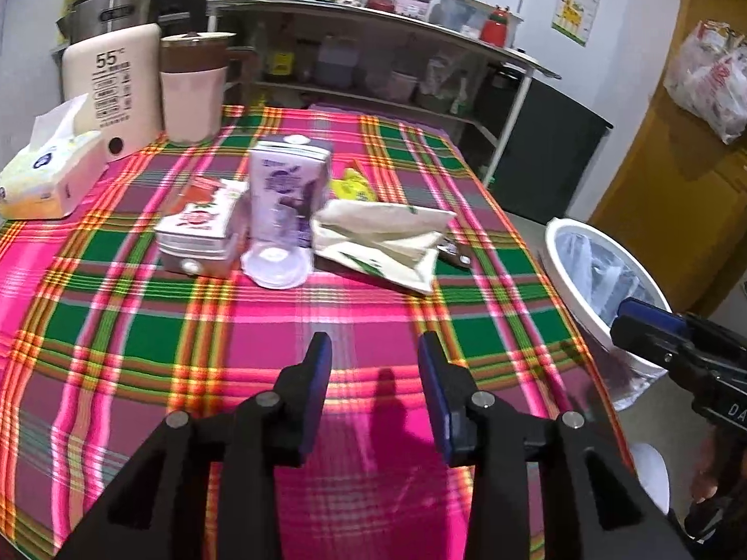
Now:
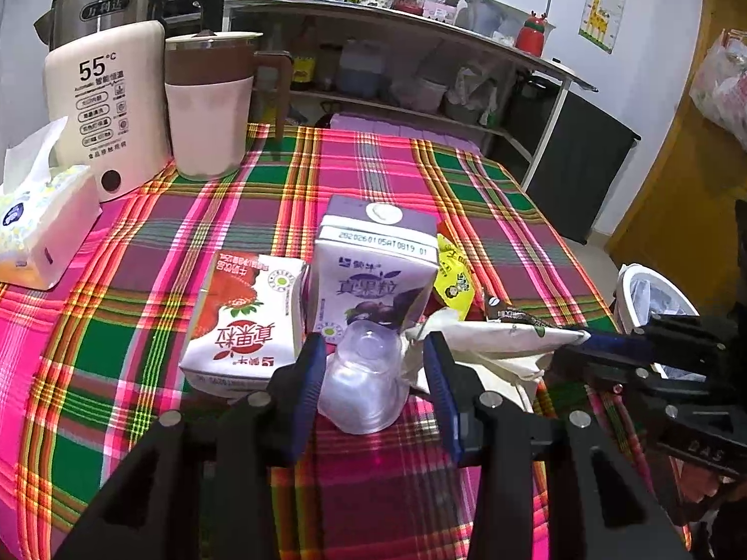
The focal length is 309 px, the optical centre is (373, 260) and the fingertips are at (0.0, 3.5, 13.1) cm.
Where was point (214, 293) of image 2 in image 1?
[186, 196]
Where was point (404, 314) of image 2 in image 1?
[310, 205]
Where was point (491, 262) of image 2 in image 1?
[407, 200]
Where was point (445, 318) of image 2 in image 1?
[337, 202]
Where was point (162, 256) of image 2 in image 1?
[153, 192]
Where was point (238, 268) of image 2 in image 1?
[205, 185]
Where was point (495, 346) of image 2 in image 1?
[382, 223]
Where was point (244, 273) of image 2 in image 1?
[208, 188]
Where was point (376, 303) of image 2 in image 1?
[291, 197]
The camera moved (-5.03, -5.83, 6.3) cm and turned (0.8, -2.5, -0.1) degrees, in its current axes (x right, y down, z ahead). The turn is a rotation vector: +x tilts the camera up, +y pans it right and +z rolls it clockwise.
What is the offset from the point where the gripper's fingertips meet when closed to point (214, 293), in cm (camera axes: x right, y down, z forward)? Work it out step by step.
Match in image 1: (186, 196)
Lens distortion: too large to triangulate
Depth: about 12.8 cm
Right of the camera: about -7.3 cm
Down from the camera: about 1.5 cm
From the fingertips = (right, down, depth) - fingertips = (-7.3, 1.5, 12.8) - (0.0, 3.5, 13.1) = (-7.3, -2.0, -0.3) cm
Would closing now pinch that exact spot? no
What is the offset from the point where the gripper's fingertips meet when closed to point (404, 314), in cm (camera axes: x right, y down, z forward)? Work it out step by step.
Match in image 1: (310, 205)
Lens distortion: small
Without the rotation = (310, 205) rotated by (-0.8, 2.5, 0.1) degrees = (324, 210)
Parallax in y = 210 - 314 = -104 px
Pixels from centre = 210 - 260 = -50 px
Depth = (focal length * move down - pixels from centre * move ahead) / parallax = (309 * (-5.83) - (-50) * 6.3) / (-104) = (-1801.47 - (-315)) / (-104) = -1486.47 / (-104) = 14.3 cm
Right of the camera = (x - centre x) * depth / focal length = (404 - 373) * 14.3 / 309 = 1.4 cm
Down from the camera = (y - centre y) * depth / focal length = (314 - 260) * 14.3 / 309 = 2.5 cm
From the fingertips = (right, down, depth) - fingertips = (1.4, 2.5, 14.3) - (0.0, 3.5, 13.1) = (1.4, -1.0, 1.2) cm
Would closing now pinch that exact spot? maybe
